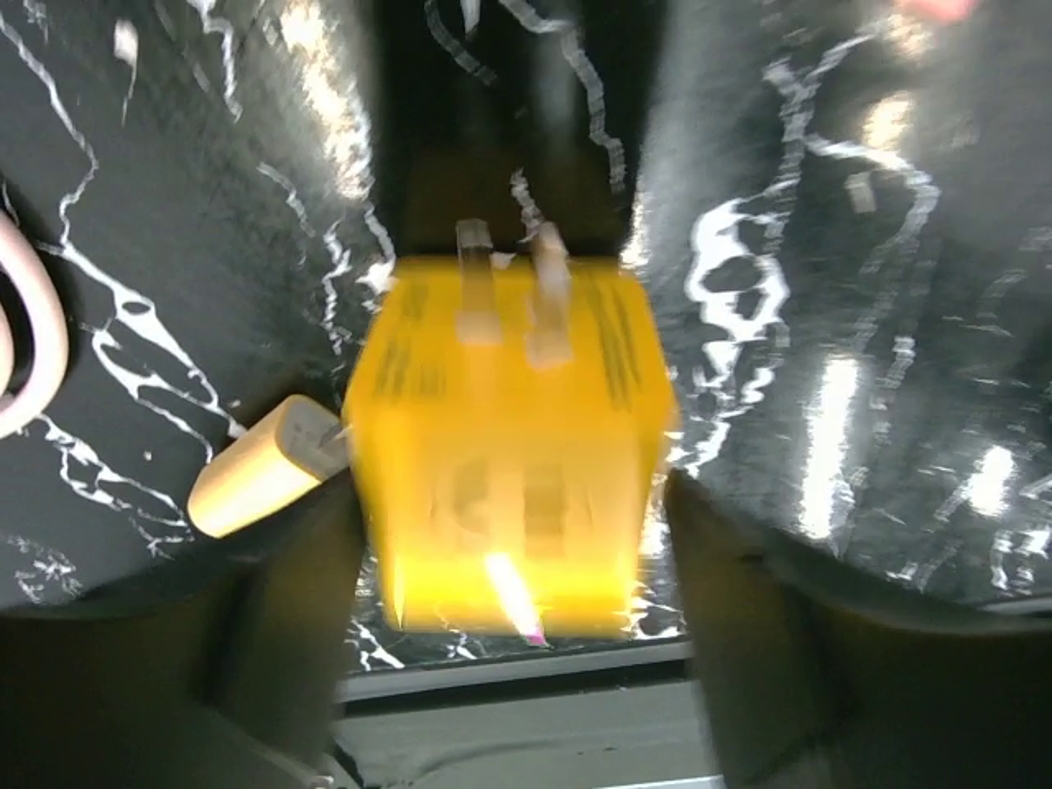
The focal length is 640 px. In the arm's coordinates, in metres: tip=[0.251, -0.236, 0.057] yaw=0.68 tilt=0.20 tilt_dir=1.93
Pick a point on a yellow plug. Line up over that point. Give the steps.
Yellow plug: pixel (286, 456)
Spot straight below the gripper: (520, 483)
Offset right in the image ≈ -0.061 m
Offset up in the image ≈ -0.012 m (measured parallel to the ground, though from here the point appears above the landing spot)
Image right, in the arm's axes = (cos(yaw), sin(yaw)) = (cos(0.68), sin(0.68)) = (0.778, 0.629)
Image up, in the arm's axes = (-sin(yaw), cos(yaw)) = (-0.629, 0.778)
Move = offset right × image right + offset up × image up = -0.061 × (0.778, 0.629) + (-0.012) × (-0.629, 0.778) = (-0.040, -0.048) m
Goal = tip + move = (0.251, -0.236) + (-0.040, -0.048) = (0.211, -0.284) m
Length of the move = √((-0.040)² + (-0.048)²) = 0.062 m
Lined up already (within 0.02 m)? 0.062 ≥ 0.02, so no
